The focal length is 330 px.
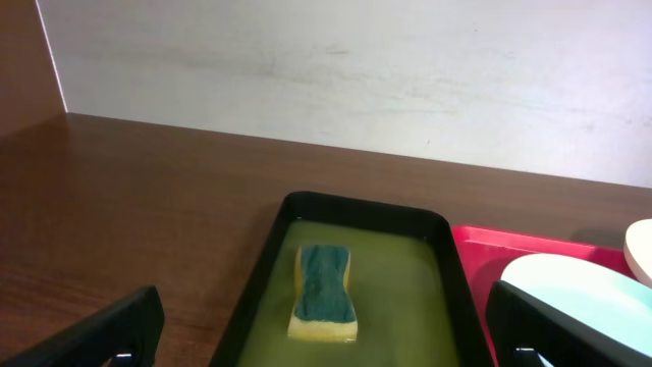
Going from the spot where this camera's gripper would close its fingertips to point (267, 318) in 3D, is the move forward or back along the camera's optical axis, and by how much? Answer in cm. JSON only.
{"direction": "forward", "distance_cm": 18.5}

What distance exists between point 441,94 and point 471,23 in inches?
4.57

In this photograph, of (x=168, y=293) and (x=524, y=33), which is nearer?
(x=168, y=293)

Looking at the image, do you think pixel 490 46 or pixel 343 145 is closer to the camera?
pixel 490 46

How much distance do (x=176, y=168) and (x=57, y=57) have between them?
1.250ft

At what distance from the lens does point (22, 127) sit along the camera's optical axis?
572mm

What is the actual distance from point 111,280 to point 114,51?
0.490 m

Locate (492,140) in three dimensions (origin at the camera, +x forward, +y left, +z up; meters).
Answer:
(0.608, -0.305, 0.081)

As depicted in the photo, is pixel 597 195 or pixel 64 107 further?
pixel 64 107

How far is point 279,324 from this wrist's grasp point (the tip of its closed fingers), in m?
0.204

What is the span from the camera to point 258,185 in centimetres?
47.5

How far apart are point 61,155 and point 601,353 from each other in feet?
2.061

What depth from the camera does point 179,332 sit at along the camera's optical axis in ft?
0.867

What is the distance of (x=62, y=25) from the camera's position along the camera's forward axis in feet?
1.946

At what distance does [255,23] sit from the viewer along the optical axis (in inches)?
21.90

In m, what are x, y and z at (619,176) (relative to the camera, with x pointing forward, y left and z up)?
(0.619, -0.553, 0.014)

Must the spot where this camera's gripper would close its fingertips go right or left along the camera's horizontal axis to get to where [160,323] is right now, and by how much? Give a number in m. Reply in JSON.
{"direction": "left", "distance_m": 0.047}

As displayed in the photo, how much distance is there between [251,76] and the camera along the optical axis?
1.968 ft

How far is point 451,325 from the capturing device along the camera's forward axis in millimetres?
295

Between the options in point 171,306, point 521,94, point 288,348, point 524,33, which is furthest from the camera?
point 521,94

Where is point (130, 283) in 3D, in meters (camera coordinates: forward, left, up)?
(0.300, 0.179, -0.091)

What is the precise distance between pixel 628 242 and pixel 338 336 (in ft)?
1.204

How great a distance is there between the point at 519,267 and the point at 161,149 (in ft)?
1.759

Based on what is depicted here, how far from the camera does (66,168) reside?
18.13 inches

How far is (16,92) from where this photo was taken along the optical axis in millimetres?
563

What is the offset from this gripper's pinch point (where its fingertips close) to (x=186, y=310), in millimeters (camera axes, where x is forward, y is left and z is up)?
(188, 120, -75)

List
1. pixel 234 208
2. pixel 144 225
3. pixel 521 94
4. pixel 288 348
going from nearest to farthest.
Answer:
1. pixel 288 348
2. pixel 144 225
3. pixel 234 208
4. pixel 521 94
